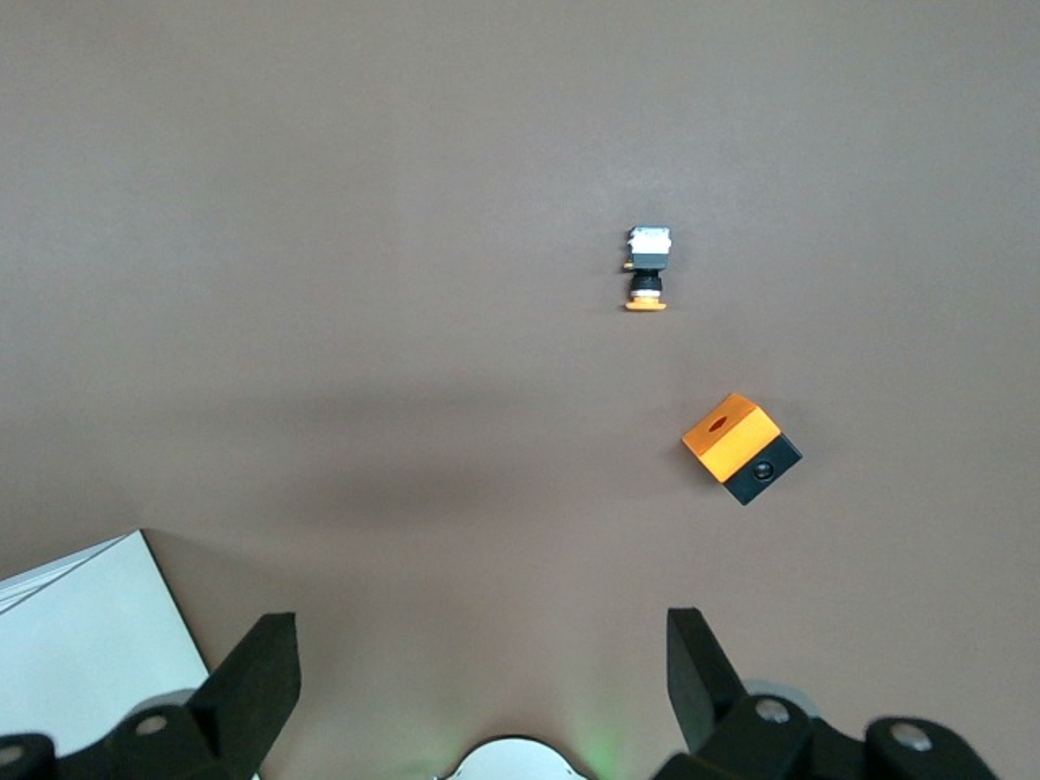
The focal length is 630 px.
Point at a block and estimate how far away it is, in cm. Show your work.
Location: (738, 442)
Endpoints: (711, 413), (772, 480)
Size in the image = sqrt((772 - 711)^2 + (480 - 413)^2) = 91 px
True size ≈ 8.7 cm
Depth = focal length * true size / size in the image = 630 * 8.7 / 91 = 60.2 cm
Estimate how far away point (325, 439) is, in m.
0.657
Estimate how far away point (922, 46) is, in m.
0.571
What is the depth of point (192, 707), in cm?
11.3
